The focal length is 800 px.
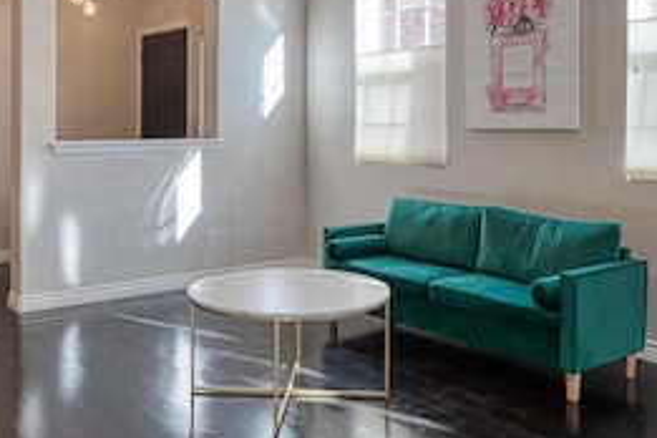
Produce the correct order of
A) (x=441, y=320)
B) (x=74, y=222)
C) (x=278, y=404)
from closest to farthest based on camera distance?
(x=278, y=404)
(x=441, y=320)
(x=74, y=222)

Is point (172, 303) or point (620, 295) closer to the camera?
point (620, 295)

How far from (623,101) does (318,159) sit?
9.11ft

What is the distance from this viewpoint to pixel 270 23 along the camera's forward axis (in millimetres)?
6301

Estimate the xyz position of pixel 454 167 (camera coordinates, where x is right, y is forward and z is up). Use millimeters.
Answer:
(842, 5383, 363)

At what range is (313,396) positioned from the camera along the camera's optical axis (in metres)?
3.76

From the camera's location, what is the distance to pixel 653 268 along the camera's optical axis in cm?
431

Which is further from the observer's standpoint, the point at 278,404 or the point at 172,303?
the point at 172,303

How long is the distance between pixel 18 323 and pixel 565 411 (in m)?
3.25

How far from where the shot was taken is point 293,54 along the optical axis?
6.49 metres

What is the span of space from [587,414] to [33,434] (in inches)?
92.5

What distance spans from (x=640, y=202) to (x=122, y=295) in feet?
11.4

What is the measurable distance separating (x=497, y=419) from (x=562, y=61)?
2141 mm

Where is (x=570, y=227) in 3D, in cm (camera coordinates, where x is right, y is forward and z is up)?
(127, 426, -3)

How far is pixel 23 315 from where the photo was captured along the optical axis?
16.9ft

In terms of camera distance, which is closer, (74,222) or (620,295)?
(620,295)

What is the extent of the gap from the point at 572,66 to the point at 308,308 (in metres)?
2.26

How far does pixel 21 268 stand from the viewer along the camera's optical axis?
5.25 metres

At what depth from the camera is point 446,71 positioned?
17.6ft

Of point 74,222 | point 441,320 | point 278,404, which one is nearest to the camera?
point 278,404

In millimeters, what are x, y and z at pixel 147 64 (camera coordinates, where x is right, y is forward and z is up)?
(-1883, 8097, 1619)

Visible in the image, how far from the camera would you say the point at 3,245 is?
23.5 feet

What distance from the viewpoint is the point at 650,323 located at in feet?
14.3
